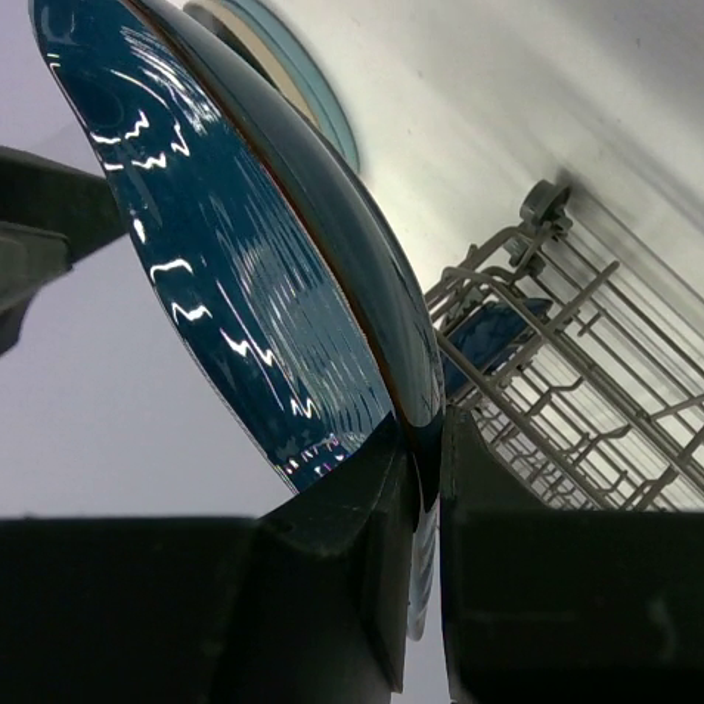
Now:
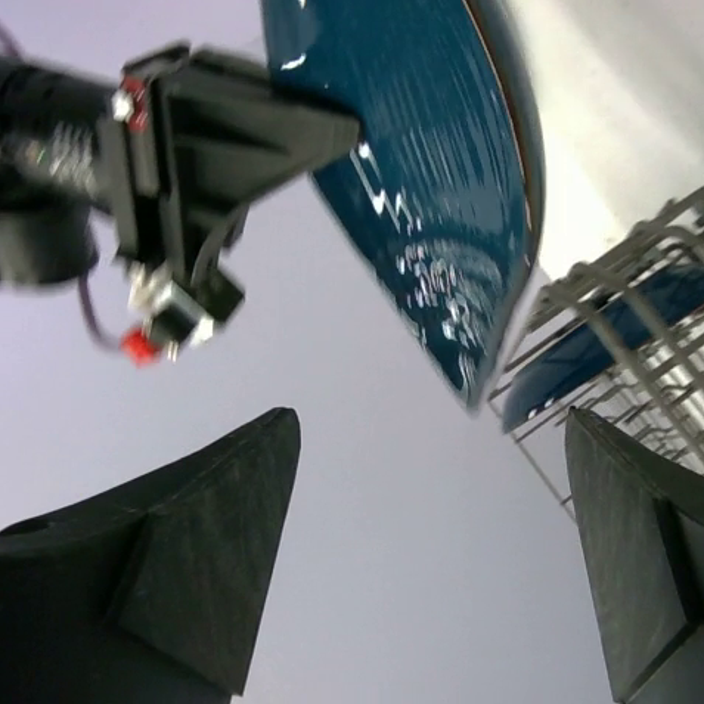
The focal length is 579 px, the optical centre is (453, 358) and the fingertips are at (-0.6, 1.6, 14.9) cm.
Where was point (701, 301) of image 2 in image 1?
[515, 334]
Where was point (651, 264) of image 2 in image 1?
[475, 303]
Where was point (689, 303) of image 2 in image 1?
[507, 336]
